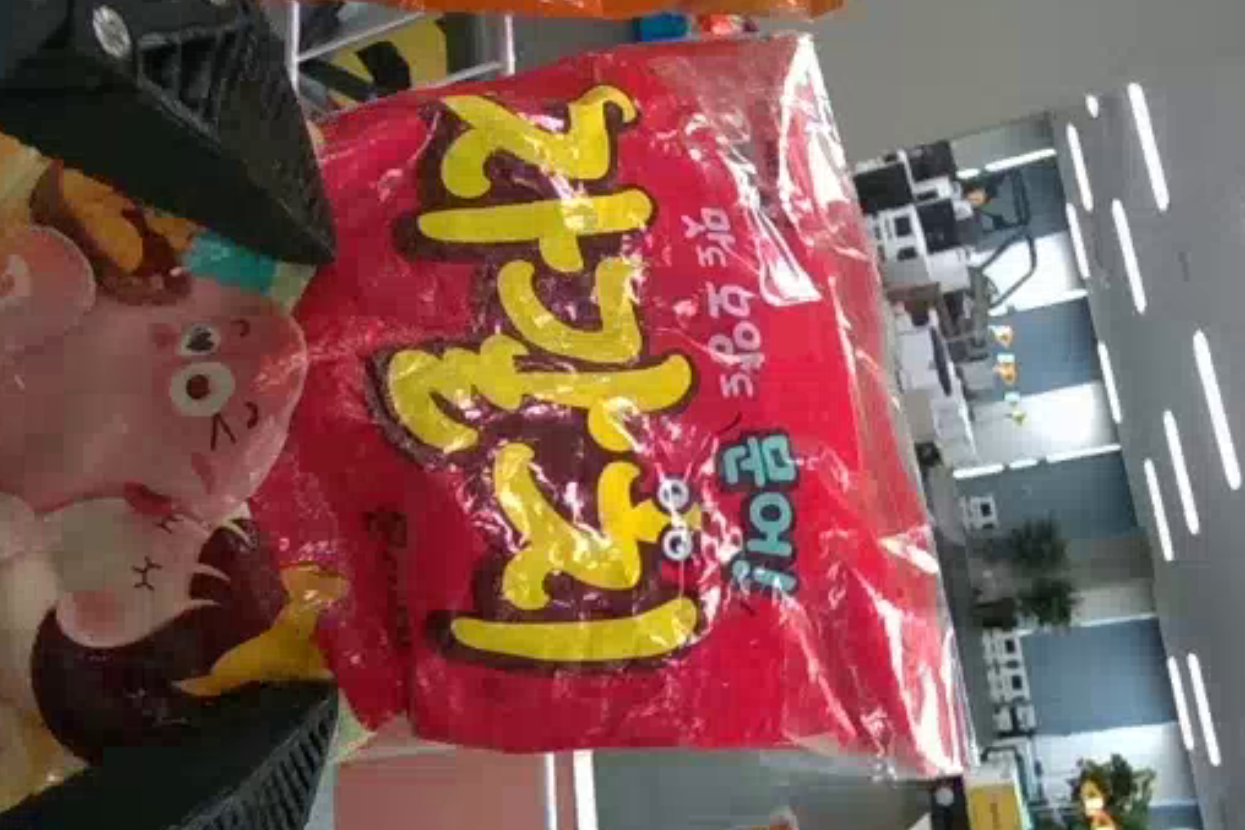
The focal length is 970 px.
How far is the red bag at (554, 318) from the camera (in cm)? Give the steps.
Real size ≈ 12.2 cm
Edges: (508, 80), (637, 748)
Size in the image = √((637 − 508)² + (748 − 80)²) = 680 px
Depth = focal length × real size / size in the image = 970 × 12.2 / 680 = 17.4 cm
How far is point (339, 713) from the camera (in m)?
0.155
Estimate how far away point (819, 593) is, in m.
0.157
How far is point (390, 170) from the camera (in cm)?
16.8
